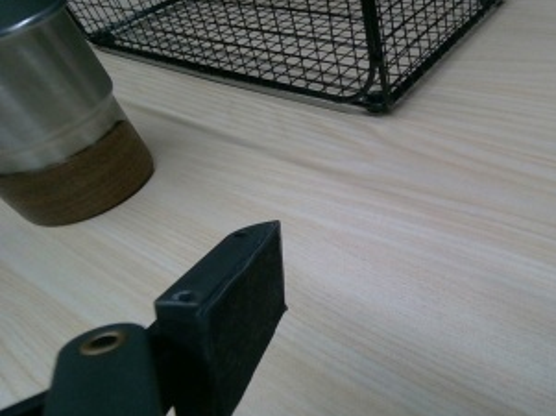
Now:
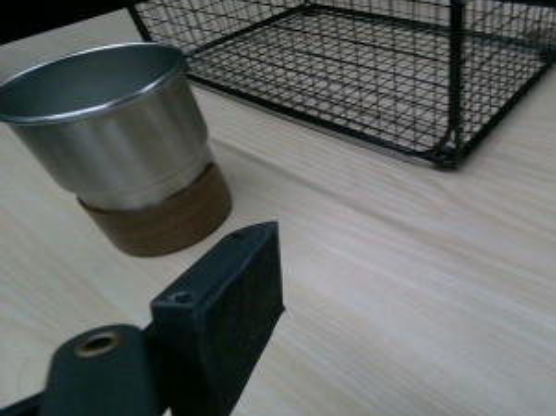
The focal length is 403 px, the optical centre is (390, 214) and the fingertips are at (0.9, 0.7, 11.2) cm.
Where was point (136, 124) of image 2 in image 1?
[12, 69]
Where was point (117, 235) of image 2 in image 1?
[18, 202]
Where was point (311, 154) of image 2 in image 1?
[240, 112]
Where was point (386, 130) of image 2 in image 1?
[315, 82]
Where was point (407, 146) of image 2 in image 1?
[336, 94]
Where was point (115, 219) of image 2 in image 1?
[12, 183]
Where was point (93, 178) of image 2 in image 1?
out of view
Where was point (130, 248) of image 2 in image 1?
[37, 217]
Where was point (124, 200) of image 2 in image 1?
[18, 160]
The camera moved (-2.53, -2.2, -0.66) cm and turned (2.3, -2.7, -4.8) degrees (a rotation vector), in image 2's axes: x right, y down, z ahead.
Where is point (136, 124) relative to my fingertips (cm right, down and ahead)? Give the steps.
Same point in image 1: (12, 69)
Lens distortion: small
Without the rotation = (12, 69) rotated by (-2.3, 2.7, 4.8) degrees = (63, 64)
Shift in x = 63 − 136 = -73 px
Pixels from centre = 63 − 390 = -327 px
Depth = (focal length × move right − pixels from centre × move ahead) ÷ shift = (403 × (-2.53) − (-327) × (-0.66)) ÷ (-73) = (-1019.59 − 215.82) ÷ (-73) = -1235.41 ÷ (-73) = 16.9 cm
Right of the camera ≈ -10.8 cm
Down from the camera ≈ -3.8 cm
From the fingertips = (right, down, depth) − fingertips = (-10.8, -3.8, 16.9) − (0.9, 0.7, 11.2) = (-11.7, -4.5, 5.7) cm
Between the fingers? no
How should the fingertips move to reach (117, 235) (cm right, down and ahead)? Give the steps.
Same point in image 1: (18, 202)
Lens distortion: small
Without the rotation = (18, 202) rotated by (-2.3, 2.7, 4.8) degrees = (54, 189)
Shift in x = 54 − 117 = -63 px
Pixels from centre = 54 − 390 = -336 px
Depth = (focal length × move right − pixels from centre × move ahead) ÷ shift = (403 × (-2.53) − (-336) × (-0.66)) ÷ (-63) = (-1019.59 − 221.76) ÷ (-63) = -1241.35 ÷ (-63) = 19.7 cm
Right of the camera ≈ -13.5 cm
Down from the camera ≈ 1.1 cm
From the fingertips = (right, down, depth) − fingertips = (-13.5, 1.1, 19.7) − (0.9, 0.7, 11.2) = (-14.4, 0.4, 8.5) cm
Between the fingers? no
